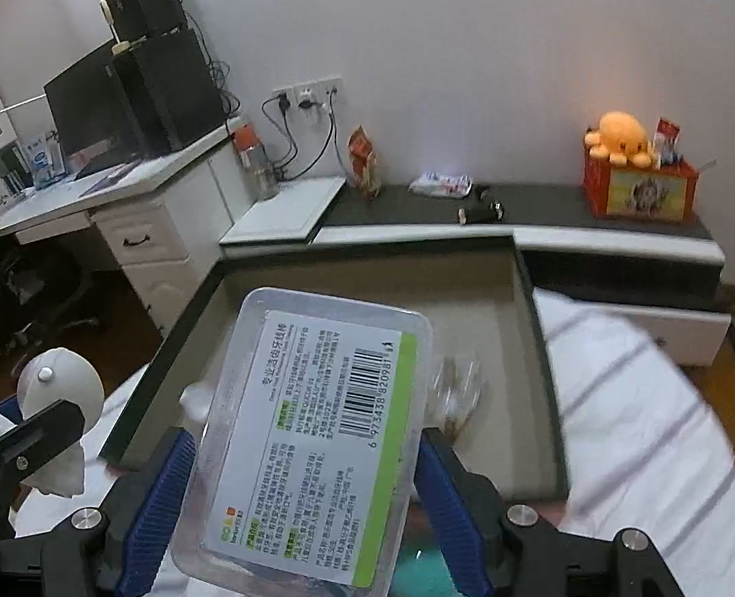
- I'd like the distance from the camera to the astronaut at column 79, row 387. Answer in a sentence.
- The astronaut at column 79, row 387 has a depth from the camera of 5.8 inches.
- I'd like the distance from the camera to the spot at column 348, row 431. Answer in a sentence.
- The spot at column 348, row 431 has a depth from the camera of 4.1 inches.
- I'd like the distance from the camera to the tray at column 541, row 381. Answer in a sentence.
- The tray at column 541, row 381 has a depth from the camera of 9.5 inches.
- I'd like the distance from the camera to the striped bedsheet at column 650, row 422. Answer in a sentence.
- The striped bedsheet at column 650, row 422 has a depth from the camera of 9.2 inches.
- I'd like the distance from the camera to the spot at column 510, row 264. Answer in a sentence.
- The spot at column 510, row 264 has a depth from the camera of 13.7 inches.
